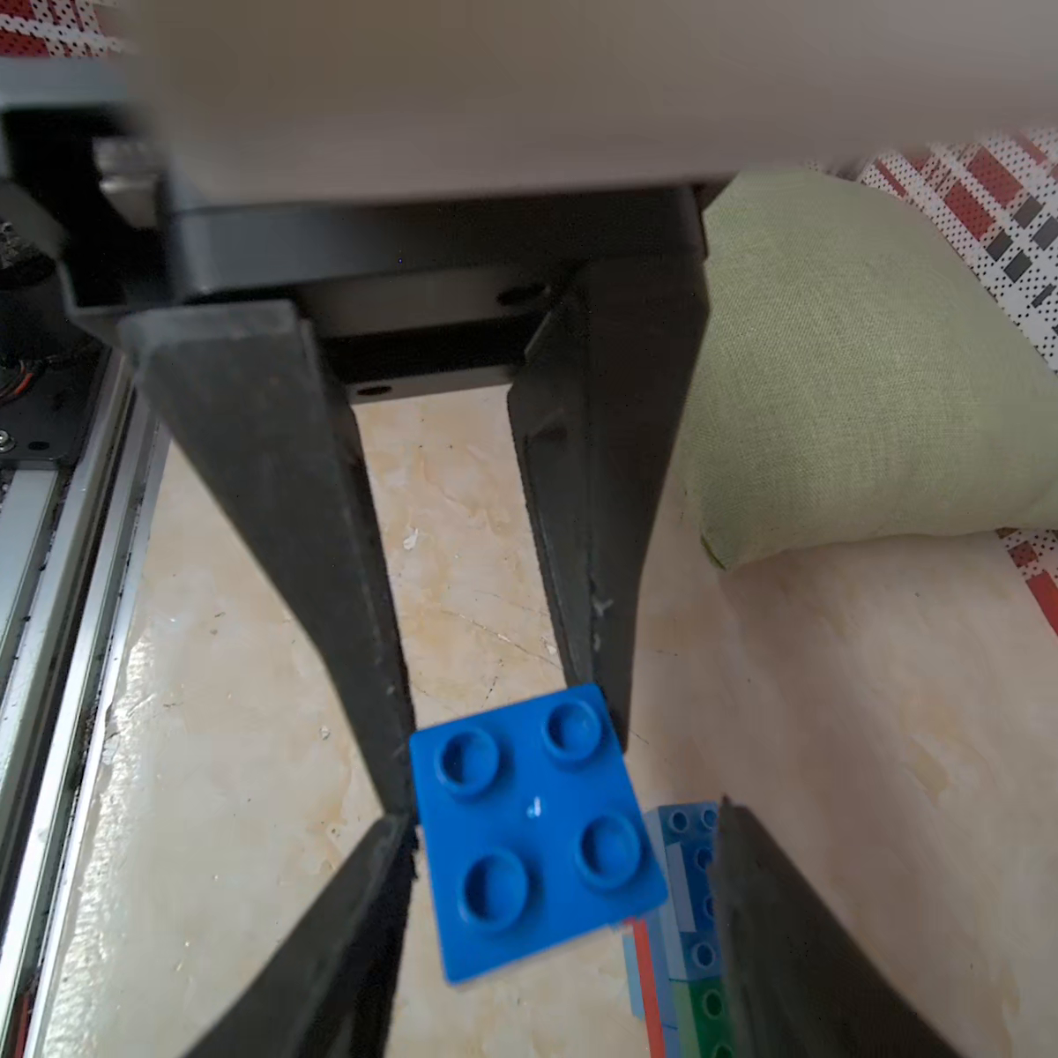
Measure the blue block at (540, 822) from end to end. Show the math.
Actual size ≈ 3.1 cm
Endpoints: (428, 860), (633, 791)
Size in the image = √((633 − 428)² + (860 − 791)²) = 216 px
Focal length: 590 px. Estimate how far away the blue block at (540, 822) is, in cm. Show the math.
Depth = focal length × actual size ÷ size in the image = 590 × 3.1 ÷ 216 = 8.5 cm
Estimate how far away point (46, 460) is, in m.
0.365
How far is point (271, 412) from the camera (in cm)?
7.7
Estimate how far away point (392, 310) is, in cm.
8.8
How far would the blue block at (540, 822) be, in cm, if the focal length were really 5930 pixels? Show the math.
Depth = focal length × actual size ÷ size in the image = 5930 × 3.1 ÷ 216 = 85.1 cm
